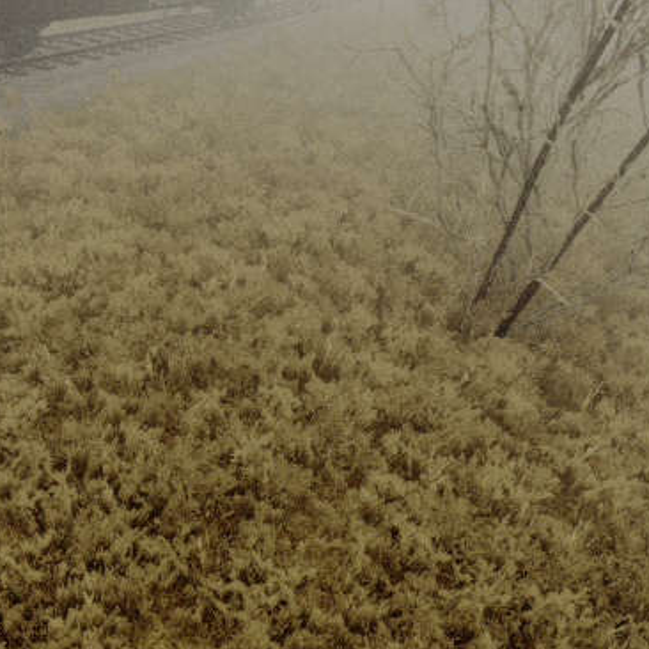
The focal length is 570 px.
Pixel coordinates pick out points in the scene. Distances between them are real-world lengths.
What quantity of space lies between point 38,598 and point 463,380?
5.29m

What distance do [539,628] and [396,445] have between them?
1983 mm

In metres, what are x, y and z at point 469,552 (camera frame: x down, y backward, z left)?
(2.01, -5.08, -1.22)

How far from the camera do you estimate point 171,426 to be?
5941 mm

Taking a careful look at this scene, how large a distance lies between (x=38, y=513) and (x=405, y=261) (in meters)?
6.95

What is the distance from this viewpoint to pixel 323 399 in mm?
5955

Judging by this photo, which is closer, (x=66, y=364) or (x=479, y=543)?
(x=479, y=543)

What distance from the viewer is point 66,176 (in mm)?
9391

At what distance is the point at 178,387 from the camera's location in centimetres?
648

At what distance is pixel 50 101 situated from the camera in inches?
497

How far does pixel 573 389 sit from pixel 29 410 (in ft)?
20.9

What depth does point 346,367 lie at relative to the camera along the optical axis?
7.00 m

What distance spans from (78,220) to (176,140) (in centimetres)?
452

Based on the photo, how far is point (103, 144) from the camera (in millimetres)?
11674

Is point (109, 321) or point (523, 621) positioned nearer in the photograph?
point (523, 621)

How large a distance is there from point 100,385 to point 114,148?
7.26 metres

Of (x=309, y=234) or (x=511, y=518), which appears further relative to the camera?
(x=309, y=234)

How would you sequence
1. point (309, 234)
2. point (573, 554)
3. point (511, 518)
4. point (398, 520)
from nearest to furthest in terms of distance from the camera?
point (398, 520), point (573, 554), point (511, 518), point (309, 234)

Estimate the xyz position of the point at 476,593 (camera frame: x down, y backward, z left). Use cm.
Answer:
(205, -439, -111)

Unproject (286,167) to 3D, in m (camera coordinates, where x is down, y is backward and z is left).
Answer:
(-3.06, -11.50, 0.84)

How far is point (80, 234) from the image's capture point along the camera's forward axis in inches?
339

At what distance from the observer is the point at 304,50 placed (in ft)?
75.7

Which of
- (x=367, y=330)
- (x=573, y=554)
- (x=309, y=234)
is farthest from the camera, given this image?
(x=309, y=234)
